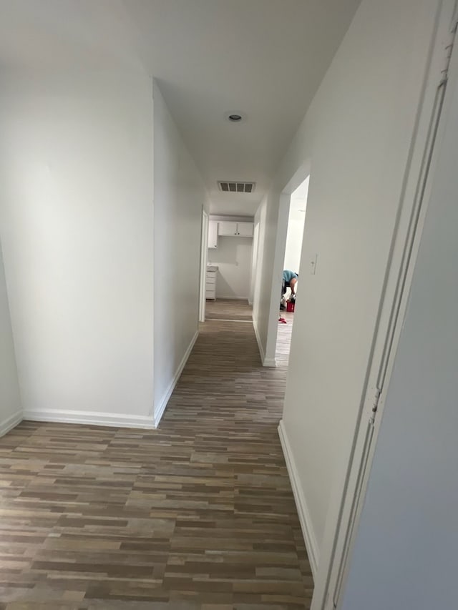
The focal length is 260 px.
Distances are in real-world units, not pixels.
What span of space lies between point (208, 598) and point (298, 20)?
2.46m

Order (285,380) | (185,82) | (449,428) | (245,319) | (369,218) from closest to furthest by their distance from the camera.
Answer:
1. (449,428)
2. (369,218)
3. (185,82)
4. (285,380)
5. (245,319)

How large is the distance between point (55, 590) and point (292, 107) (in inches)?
113

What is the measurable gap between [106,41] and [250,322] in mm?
4607

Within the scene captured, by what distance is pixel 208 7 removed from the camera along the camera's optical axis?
1.10 m

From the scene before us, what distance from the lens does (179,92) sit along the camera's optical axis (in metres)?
1.73

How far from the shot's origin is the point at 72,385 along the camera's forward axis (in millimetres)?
2031

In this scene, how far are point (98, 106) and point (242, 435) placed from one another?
8.12ft

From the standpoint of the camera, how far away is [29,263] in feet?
6.07

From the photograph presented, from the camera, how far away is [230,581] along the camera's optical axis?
1125 millimetres

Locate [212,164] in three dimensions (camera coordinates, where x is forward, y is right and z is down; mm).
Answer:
(3156, -203, -1690)

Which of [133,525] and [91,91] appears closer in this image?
[133,525]

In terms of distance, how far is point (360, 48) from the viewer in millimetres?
1035

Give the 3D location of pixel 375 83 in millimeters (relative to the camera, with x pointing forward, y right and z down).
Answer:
(899, 502, -761)

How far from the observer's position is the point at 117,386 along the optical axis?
2.02 metres

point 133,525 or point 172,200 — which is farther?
point 172,200

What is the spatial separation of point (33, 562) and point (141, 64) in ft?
8.49

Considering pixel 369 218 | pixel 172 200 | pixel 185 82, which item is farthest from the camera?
pixel 172 200

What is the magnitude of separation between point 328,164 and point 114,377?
2.00 metres

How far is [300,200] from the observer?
5.12m

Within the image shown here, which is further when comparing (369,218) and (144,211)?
(144,211)

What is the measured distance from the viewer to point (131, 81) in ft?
5.24

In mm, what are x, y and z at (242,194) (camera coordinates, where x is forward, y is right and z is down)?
(4605, 245, -1950)
